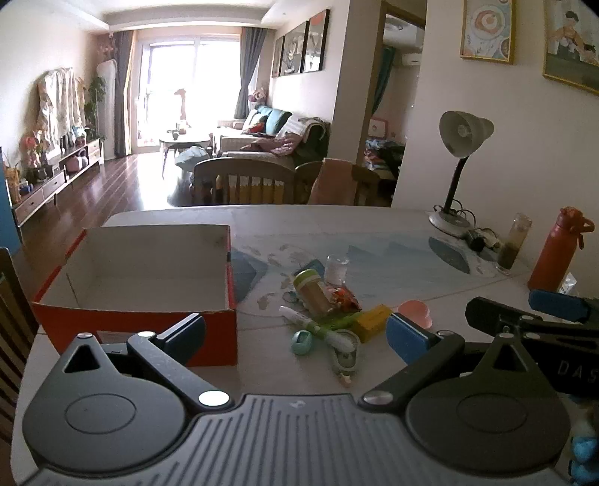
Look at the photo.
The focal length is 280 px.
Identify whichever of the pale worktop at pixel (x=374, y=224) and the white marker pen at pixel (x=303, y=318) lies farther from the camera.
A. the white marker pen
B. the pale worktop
B. the pale worktop
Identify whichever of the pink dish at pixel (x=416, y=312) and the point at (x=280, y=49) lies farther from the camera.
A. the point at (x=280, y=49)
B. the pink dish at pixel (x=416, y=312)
A. the point at (x=280, y=49)
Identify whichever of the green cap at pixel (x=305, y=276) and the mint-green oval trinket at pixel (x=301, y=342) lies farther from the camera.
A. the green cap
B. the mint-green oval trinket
A. the green cap
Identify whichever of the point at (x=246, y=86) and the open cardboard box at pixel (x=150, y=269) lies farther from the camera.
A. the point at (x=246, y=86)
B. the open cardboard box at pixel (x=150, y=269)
A. the point at (x=246, y=86)
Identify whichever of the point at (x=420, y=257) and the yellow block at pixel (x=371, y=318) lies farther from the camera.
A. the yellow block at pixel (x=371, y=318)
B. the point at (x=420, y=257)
B. the point at (x=420, y=257)
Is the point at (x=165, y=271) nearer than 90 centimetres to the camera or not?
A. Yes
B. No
A. Yes
